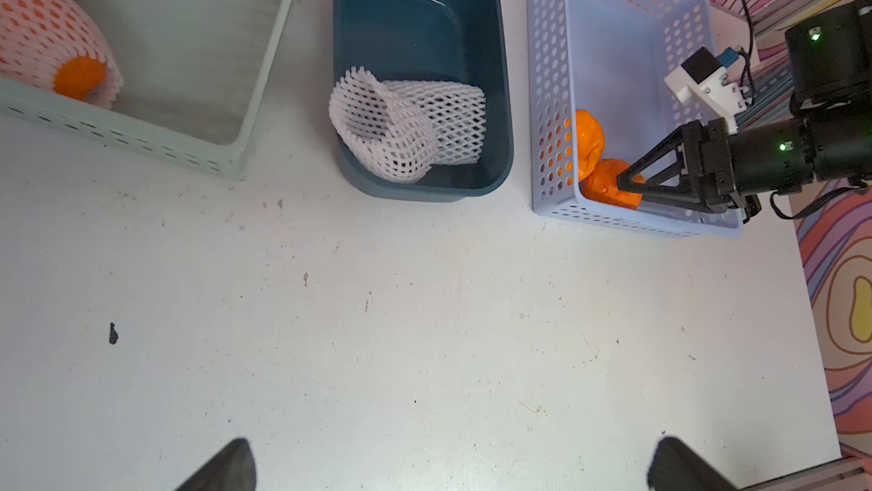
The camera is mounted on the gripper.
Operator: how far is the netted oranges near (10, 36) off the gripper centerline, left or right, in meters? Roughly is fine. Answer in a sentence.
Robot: The horizontal offset in the image from the tool tip to the netted oranges near (10, 36) is 0.25 m to the left.
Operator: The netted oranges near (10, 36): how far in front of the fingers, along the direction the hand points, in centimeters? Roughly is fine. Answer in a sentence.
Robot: The forward distance from the fingertips along the approach axis to the netted oranges near (10, 36) is 19 cm.
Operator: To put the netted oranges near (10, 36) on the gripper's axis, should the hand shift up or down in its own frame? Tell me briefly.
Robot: Shift up.
